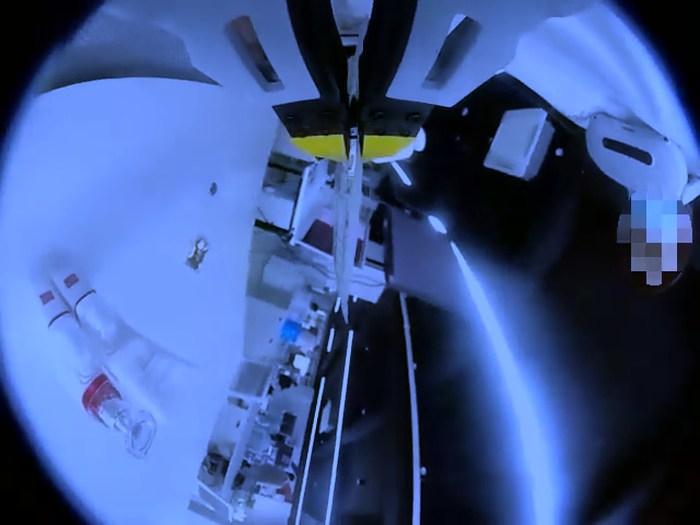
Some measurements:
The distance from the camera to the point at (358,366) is 4.57 m.
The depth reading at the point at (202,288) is 0.46 m.
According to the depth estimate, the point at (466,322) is 2.55 m from the camera.
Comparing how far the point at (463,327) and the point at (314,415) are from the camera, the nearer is the point at (463,327).
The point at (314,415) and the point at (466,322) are 3.82 m apart.
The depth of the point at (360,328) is 5.26 m.
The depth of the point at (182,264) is 0.34 m.
